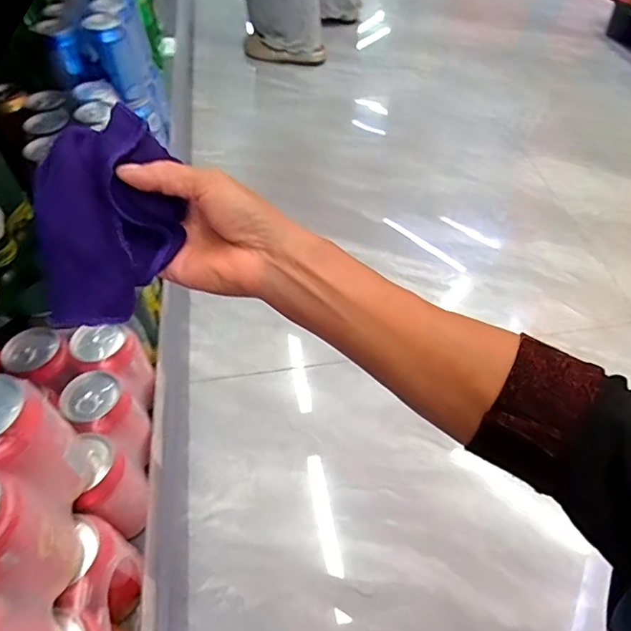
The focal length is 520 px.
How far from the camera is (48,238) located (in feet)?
1.026

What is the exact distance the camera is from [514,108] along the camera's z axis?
4.278ft

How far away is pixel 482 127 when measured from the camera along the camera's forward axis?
1210 mm

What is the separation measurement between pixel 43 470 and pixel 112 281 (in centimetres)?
14.0

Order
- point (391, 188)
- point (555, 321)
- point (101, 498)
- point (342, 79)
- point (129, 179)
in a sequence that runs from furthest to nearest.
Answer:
point (342, 79) > point (391, 188) > point (555, 321) > point (101, 498) > point (129, 179)

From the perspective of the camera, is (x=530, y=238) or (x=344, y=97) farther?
(x=344, y=97)

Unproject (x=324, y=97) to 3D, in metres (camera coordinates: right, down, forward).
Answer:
(0.024, -0.569, 1.349)

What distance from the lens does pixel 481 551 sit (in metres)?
0.617

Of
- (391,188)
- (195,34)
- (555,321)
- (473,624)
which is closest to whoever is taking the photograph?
(473,624)

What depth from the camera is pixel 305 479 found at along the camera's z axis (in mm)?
675

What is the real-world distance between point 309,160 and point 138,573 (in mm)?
862

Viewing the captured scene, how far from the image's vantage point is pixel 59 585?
0.368 metres

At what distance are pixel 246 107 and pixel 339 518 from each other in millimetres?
1025

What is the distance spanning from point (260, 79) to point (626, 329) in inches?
42.43

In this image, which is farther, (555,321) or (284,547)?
(555,321)

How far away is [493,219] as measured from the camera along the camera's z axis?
1.004 meters

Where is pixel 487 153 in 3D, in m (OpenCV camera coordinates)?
(0.385, -0.363, 1.152)

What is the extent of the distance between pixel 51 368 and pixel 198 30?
1.445 metres

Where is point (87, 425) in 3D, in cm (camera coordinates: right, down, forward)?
(-20.1, 9.7, 45.8)

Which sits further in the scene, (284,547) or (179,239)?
(284,547)

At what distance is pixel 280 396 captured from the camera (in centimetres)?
75.4

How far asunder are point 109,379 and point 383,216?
2.196 feet

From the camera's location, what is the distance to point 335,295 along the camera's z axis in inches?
12.55
